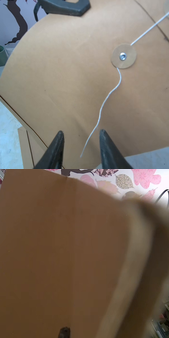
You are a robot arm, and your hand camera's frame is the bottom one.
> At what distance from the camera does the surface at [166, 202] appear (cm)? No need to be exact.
Depth: 68 cm.
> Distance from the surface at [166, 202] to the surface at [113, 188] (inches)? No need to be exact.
~9 in
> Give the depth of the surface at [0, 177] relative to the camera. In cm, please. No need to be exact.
50 cm or so.
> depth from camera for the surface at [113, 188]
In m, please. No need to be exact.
The surface at [113, 188] sits about 0.62 m away.
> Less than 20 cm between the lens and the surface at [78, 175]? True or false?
false
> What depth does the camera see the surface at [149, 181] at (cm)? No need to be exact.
Somewhere near 63 cm.
